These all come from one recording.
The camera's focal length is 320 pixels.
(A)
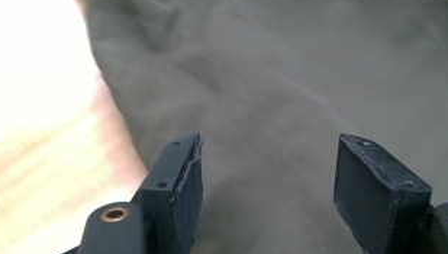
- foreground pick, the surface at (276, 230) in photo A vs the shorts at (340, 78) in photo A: the surface at (276, 230) in photo A
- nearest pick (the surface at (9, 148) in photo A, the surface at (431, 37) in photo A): the surface at (9, 148) in photo A
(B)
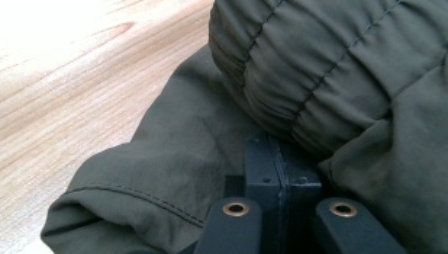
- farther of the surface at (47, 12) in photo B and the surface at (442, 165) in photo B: the surface at (47, 12) in photo B
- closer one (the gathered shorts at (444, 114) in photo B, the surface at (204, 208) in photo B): the gathered shorts at (444, 114) in photo B
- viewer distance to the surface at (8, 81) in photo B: 11.9 cm
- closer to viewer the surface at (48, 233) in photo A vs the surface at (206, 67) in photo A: the surface at (48, 233) in photo A
